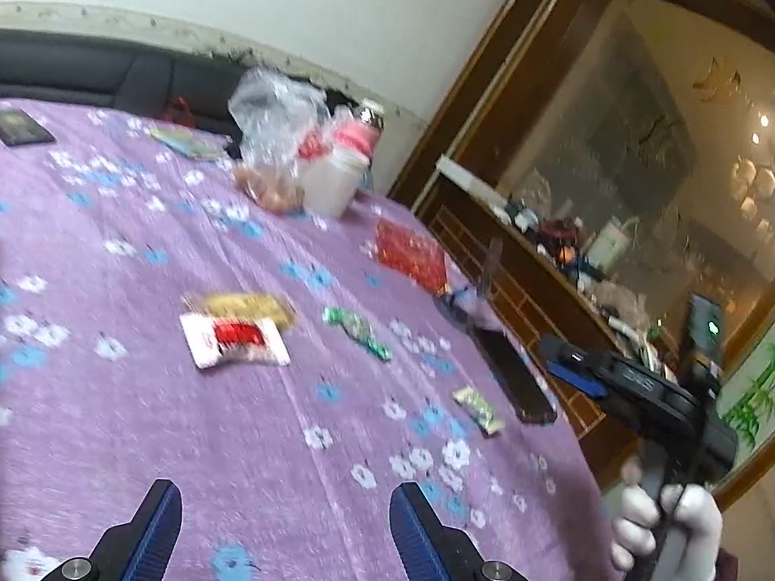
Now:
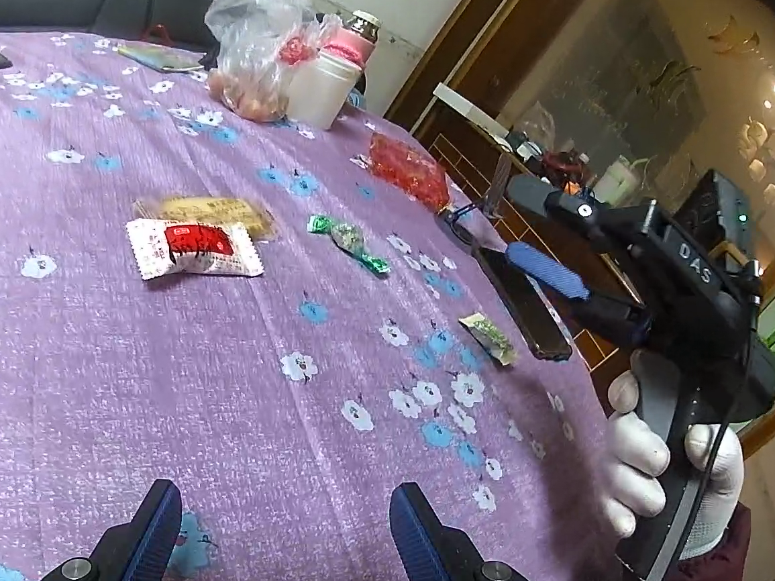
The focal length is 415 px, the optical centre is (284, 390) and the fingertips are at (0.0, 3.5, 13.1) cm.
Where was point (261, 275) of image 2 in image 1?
[288, 363]
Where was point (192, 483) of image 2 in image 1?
[240, 523]
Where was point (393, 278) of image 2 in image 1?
[395, 361]
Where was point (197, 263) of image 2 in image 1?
[239, 354]
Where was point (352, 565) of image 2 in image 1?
out of view
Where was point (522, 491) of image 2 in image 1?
[503, 536]
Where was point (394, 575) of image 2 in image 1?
out of view
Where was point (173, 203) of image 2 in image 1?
[215, 299]
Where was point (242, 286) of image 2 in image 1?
[273, 372]
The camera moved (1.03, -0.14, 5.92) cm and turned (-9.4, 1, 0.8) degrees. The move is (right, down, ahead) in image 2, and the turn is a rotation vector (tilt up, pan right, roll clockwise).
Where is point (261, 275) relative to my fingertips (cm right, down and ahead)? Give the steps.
In image 1: (288, 363)
Lens distortion: small
With the camera's turn undone = (288, 363) rotated by (9.4, -1, -0.8) degrees = (280, 293)
Disparity in x = 280 − 261 = 19 px
Pixels from centre = 280 − 284 = -4 px
Depth = (focal length × move right − pixels from centre × move ahead) ÷ disparity = (415 × 1.03 − (-4) × 5.92) ÷ 19 = (427.45 − (-23.68)) ÷ 19 = 451.13 ÷ 19 = 23.7 cm
Right of the camera ≈ -1.3 cm
Down from the camera ≈ -6.8 cm
Offset = (right, down, depth) − fingertips = (-1.3, -6.8, 23.7) − (0.0, 3.5, 13.1) = (-1.3, -10.3, 10.6) cm
Between the fingers? no
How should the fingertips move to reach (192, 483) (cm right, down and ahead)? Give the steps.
In image 1: (240, 523)
Lens distortion: small
With the camera's turn undone = (240, 523) rotated by (9.4, -1, -0.8) degrees = (236, 452)
Disparity in x = 236 − 192 = 44 px
Pixels from centre = 236 − 284 = -48 px
Depth = (focal length × move right − pixels from centre × move ahead) ÷ disparity = (415 × 1.03 − (-48) × 5.92) ÷ 44 = (427.45 − (-284.16)) ÷ 44 = 711.61 ÷ 44 = 16.2 cm
Right of the camera = (x − centre x) × depth ÷ focal length = (192 − 284) × 16.2 ÷ 415 = -3.6 cm
Down from the camera = (y − centre y) × depth ÷ focal length = (483 − 390) × 16.2 ÷ 415 = 3.6 cm
Offset = (right, down, depth) − fingertips = (-3.6, 3.6, 16.2) − (0.0, 3.5, 13.1) = (-3.6, 0.1, 3.1) cm
Between the fingers? no
